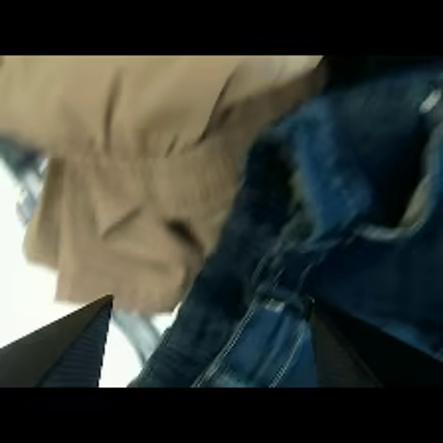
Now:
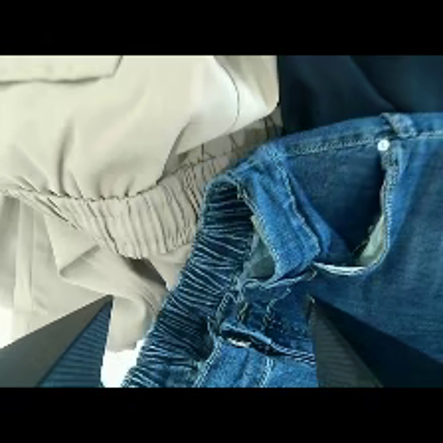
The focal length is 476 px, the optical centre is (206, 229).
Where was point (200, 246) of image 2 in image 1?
[240, 207]
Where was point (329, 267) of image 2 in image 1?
[369, 229]
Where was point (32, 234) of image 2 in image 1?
[75, 199]
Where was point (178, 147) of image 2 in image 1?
[223, 100]
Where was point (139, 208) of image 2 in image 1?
[181, 167]
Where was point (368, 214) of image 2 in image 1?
[408, 177]
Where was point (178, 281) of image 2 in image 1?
[219, 243]
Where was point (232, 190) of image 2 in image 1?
[273, 150]
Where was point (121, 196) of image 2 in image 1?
[165, 155]
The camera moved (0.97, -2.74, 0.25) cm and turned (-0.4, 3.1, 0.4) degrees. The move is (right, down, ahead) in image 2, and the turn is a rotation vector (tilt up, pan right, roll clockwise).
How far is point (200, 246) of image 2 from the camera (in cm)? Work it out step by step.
Match in image 1: (240, 207)
Lens distortion: small
Without the rotation = (240, 207) rotated by (0.4, -3.1, -0.4) degrees = (214, 204)
Parallax in y = 204 - 246 = -42 px
Pixels from centre = 204 - 229 = -25 px
Depth = (focal length * move down - pixels from centre * move ahead) / parallax = (476 * (-2.74) - (-25) * 0.25) / (-42) = (-1304.24 - (-6.25)) / (-42) = -1297.99 / (-42) = 30.9 cm
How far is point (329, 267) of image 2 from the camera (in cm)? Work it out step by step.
Match in image 1: (369, 229)
Lens distortion: small
Without the rotation = (369, 229) rotated by (0.4, -3.1, -0.4) degrees = (341, 225)
Parallax in y = 225 - 267 = -42 px
Pixels from centre = 225 - 229 = -4 px
Depth = (focal length * move down - pixels from centre * move ahead) / parallax = (476 * (-2.74) - (-4) * 0.25) / (-42) = (-1304.24 - (-1)) / (-42) = -1303.24 / (-42) = 31.0 cm
